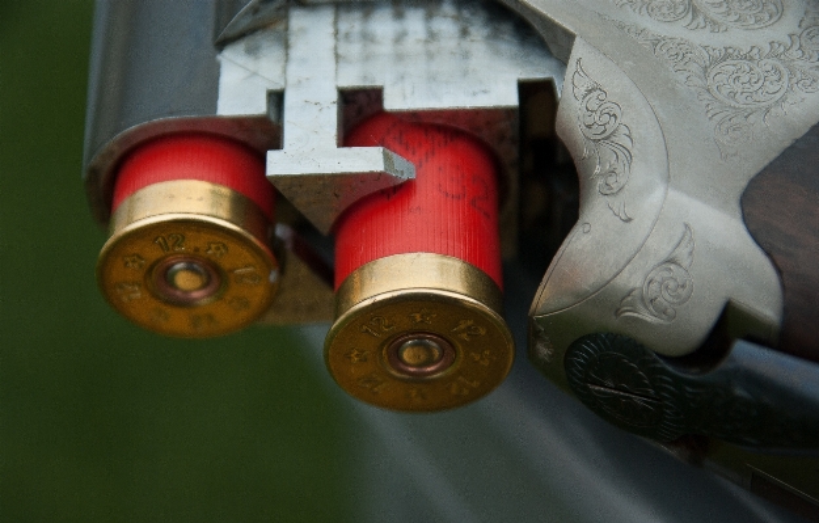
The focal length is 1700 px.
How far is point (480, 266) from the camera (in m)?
0.207
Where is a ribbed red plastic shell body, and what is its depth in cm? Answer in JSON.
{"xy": [423, 201], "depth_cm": 20.9}
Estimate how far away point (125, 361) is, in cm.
27.7
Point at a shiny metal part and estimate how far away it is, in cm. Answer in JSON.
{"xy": [418, 333], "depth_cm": 20.6}
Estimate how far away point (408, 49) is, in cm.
21.5
